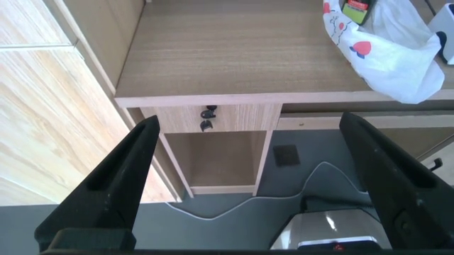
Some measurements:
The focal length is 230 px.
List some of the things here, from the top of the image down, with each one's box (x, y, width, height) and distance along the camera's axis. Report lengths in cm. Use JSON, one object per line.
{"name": "white plastic bag", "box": [323, 0, 122, 103], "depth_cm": 35.6}
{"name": "wooden drawer cabinet", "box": [142, 104, 140, 29], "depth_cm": 50.5}

